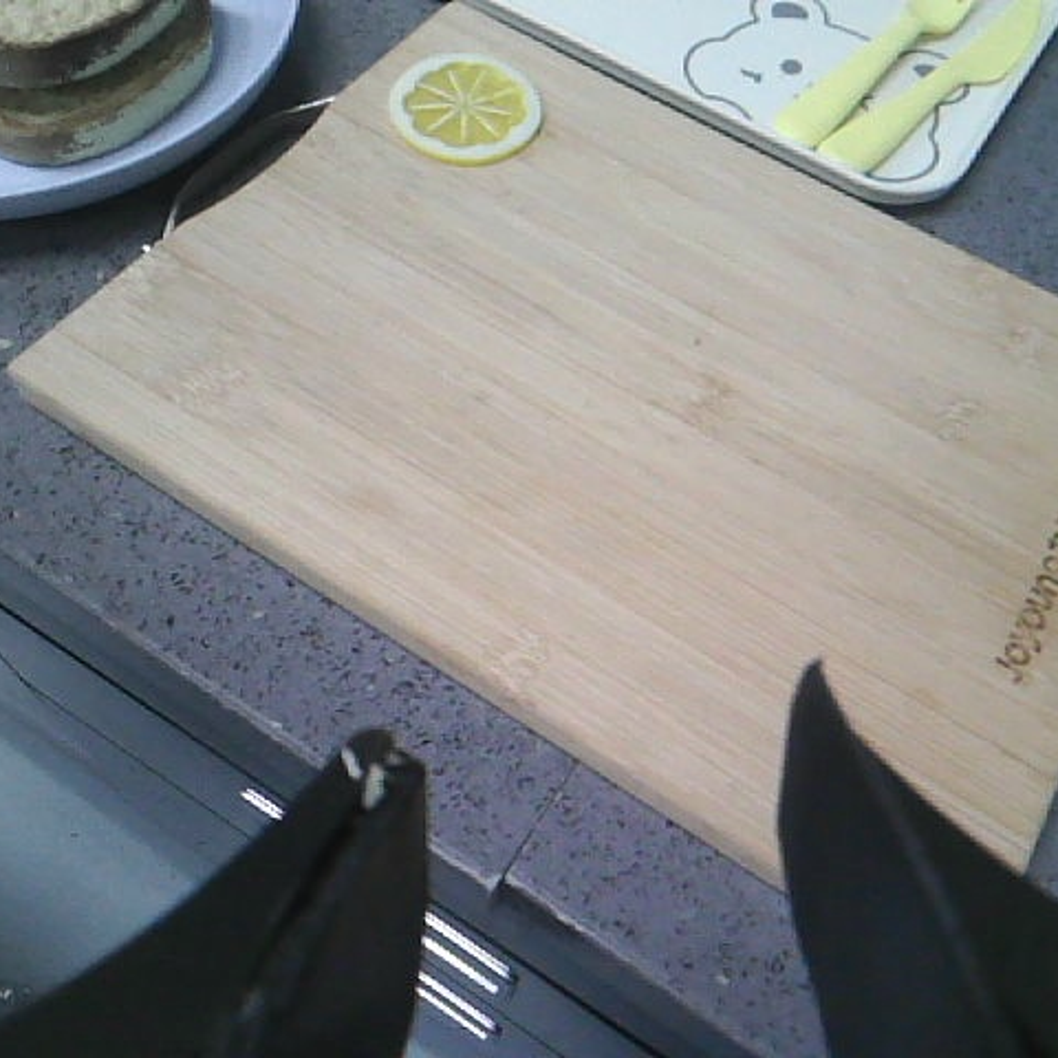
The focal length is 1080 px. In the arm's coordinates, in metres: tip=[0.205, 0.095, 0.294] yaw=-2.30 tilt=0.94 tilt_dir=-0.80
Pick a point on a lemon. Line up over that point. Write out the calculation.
Lemon: at (466, 109)
Going straight down, the gripper lands at: (540, 1033)
Gap right in the picture: about -0.030 m
Gap up in the picture: about 0.315 m
Picture right, in the arm's axes = (cos(yaw), sin(yaw)) = (cos(-2.30), sin(-2.30)) = (-0.666, -0.746)
Picture up, in the arm's axes = (-sin(yaw), cos(yaw)) = (0.746, -0.666)
Move = gap right * picture right + gap up * picture up = -0.030 * (-0.666, -0.746) + 0.315 * (0.746, -0.666) = (0.255, -0.187) m
Goal = tip + move = (0.205, 0.095) + (0.255, -0.187) = (0.460, -0.092) m
Distance to move = sqrt(0.255^2 + (-0.187)^2) = 0.316 m
Lined up already (within 0.02 m)? 0.316 >= 0.02, so no
